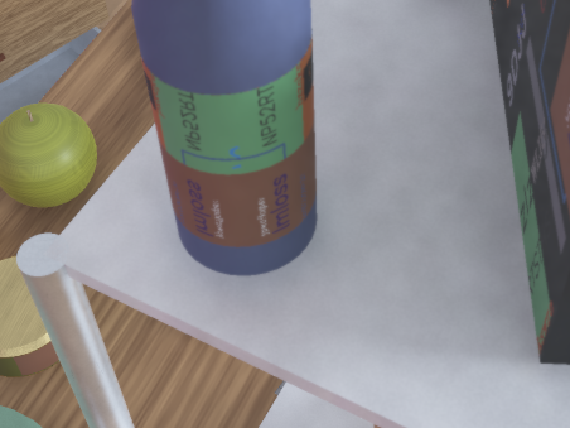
1. is the spot at (265, 241) behind the can at (4, 323) depth-wise
no
2. Could you estimate how far the bottle at (226, 47) is from the camera in centimetres?
21.6
3. Please tell me the depth of the spot at (27, 369) as seen from the camera. Use centimetres.
61.6
